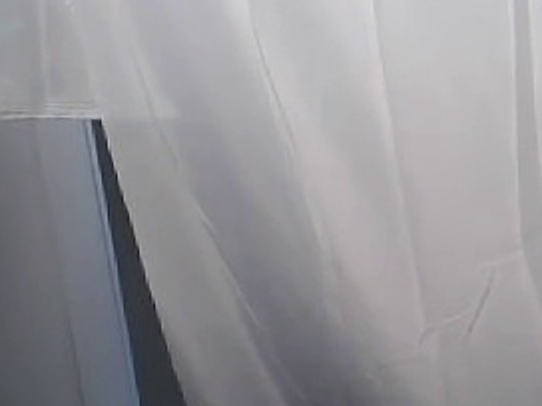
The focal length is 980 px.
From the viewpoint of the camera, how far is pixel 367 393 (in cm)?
90.4

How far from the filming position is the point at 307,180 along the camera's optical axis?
2.847 ft

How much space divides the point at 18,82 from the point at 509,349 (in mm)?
503

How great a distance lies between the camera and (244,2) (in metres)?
0.851

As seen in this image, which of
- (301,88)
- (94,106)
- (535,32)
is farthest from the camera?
(94,106)

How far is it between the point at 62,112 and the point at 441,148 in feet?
1.218

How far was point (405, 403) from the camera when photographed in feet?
2.903

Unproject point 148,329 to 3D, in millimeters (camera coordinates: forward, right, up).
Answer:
(1019, -123, -129)

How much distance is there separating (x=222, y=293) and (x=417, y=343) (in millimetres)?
205

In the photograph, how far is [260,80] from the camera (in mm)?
864

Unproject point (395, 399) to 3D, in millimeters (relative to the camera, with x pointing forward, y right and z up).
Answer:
(888, 113, -180)

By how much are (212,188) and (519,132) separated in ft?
0.959

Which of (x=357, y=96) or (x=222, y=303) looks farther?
(x=222, y=303)

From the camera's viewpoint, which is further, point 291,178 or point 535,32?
point 291,178

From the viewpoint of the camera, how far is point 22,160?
971mm

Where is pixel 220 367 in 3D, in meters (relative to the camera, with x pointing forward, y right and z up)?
(0.986, -0.050, -0.164)

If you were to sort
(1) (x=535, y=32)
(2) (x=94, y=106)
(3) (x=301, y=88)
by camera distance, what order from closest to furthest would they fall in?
(1) (x=535, y=32) → (3) (x=301, y=88) → (2) (x=94, y=106)

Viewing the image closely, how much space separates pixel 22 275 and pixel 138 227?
0.127m

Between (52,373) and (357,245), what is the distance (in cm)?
38.0

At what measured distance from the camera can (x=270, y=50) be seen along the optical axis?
85.3cm

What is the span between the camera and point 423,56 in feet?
2.630

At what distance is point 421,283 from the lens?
84.8cm
